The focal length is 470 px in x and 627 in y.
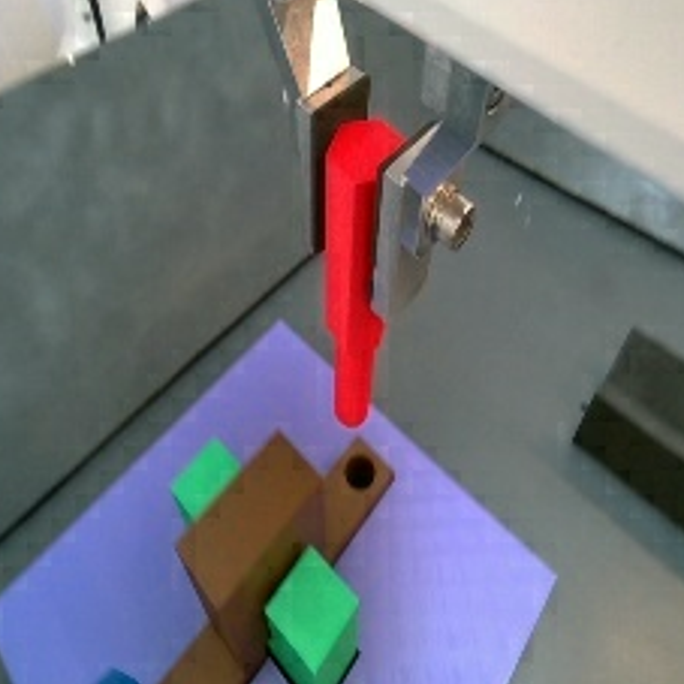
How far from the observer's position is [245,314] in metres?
0.452

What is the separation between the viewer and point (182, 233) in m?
0.413

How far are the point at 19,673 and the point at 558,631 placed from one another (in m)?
0.315

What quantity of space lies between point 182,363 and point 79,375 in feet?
0.263

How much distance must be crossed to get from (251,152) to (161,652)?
13.14 inches

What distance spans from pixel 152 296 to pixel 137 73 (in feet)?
0.470

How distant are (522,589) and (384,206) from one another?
214 mm

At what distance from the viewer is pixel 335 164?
0.130 meters

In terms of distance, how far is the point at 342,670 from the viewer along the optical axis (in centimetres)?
23.5

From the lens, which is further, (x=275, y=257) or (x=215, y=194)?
(x=275, y=257)

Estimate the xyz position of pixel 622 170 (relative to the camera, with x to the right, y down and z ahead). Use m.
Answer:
(0.303, -0.139, 0.515)

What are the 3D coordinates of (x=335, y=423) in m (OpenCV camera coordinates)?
(-0.004, 0.042, 0.320)

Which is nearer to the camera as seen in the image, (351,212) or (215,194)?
(351,212)

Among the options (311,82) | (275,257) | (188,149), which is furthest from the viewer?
(275,257)

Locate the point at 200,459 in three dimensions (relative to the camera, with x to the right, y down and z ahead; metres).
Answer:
(-0.074, 0.046, 0.243)

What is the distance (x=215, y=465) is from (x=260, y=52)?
13.46 inches

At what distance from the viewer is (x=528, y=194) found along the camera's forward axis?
54.8 centimetres

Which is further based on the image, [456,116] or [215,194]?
[215,194]

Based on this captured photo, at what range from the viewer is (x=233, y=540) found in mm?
195

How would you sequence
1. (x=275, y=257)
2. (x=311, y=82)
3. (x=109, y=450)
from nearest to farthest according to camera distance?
1. (x=311, y=82)
2. (x=109, y=450)
3. (x=275, y=257)

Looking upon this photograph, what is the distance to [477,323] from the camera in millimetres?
443

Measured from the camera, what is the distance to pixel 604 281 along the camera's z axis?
472mm

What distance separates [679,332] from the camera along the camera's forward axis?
436 mm
